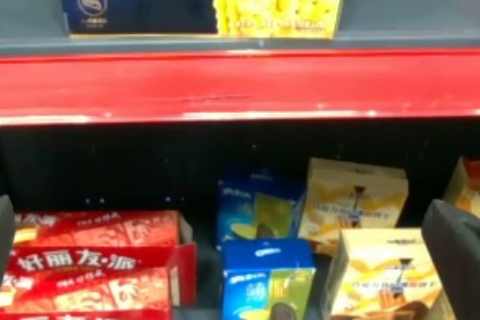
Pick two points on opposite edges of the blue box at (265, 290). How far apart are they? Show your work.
True size ≈ 9.5 cm
Opposite edges: (224, 290), (309, 290)
Size in pixels = 309 - 224 = 85 px
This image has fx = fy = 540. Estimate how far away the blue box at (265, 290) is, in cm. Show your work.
Distance = focal length * true size / size in pixels = 540 * 9.5 / 85 = 60.4 cm
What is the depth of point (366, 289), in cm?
61.4
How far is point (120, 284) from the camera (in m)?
0.571
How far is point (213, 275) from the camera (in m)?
0.719
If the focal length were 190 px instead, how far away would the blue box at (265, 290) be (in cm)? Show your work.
Distance = focal length * true size / size in pixels = 190 * 9.5 / 85 = 21.2 cm
